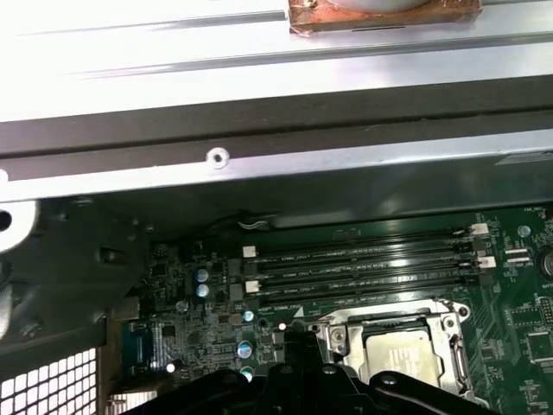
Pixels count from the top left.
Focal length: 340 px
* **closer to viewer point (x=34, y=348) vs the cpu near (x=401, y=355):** Point (x=34, y=348).
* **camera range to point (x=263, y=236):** 223mm.
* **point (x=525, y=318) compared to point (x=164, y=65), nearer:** Point (x=525, y=318).
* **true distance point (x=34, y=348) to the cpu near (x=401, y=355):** 185mm.
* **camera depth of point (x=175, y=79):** 269mm.
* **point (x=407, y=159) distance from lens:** 78mm.
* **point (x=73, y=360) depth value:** 154mm.
